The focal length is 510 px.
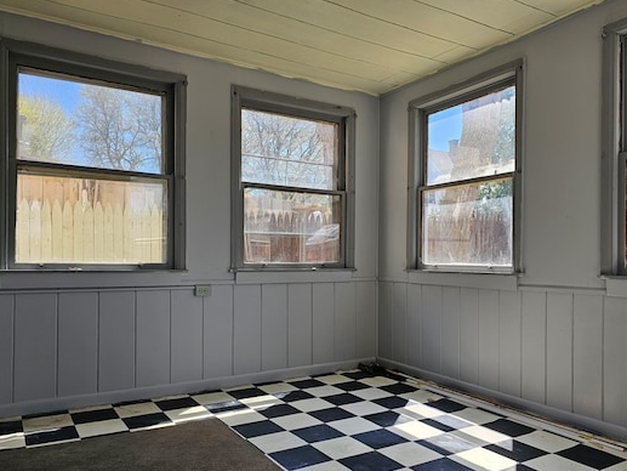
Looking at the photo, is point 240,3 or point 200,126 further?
point 200,126

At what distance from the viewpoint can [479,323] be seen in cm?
372

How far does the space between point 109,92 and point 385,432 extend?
2987 mm

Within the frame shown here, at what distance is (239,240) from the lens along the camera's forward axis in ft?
13.6

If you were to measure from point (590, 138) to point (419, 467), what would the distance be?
217 cm

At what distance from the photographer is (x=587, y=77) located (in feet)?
10.1

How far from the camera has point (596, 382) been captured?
9.67 feet

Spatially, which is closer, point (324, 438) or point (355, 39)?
point (324, 438)

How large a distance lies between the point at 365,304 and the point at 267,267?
1.06 meters

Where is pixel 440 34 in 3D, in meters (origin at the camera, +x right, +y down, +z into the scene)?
(0.87, -1.37, 3.48)

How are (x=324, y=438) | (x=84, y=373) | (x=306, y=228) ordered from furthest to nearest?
(x=306, y=228), (x=84, y=373), (x=324, y=438)

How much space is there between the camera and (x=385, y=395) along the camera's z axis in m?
3.82

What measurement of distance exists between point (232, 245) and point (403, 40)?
200 cm

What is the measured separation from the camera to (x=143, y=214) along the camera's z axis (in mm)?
3817

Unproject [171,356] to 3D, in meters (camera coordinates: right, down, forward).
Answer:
(-1.06, 0.90, 3.83)

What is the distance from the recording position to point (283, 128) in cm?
444

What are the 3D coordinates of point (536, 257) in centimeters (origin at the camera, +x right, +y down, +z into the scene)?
(150, 15, 335)

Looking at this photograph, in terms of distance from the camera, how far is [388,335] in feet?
15.3

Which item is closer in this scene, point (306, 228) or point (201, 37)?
point (201, 37)

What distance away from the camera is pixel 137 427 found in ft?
10.2

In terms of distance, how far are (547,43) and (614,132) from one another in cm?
81

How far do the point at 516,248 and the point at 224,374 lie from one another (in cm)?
240

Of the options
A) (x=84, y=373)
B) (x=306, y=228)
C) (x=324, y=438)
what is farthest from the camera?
(x=306, y=228)
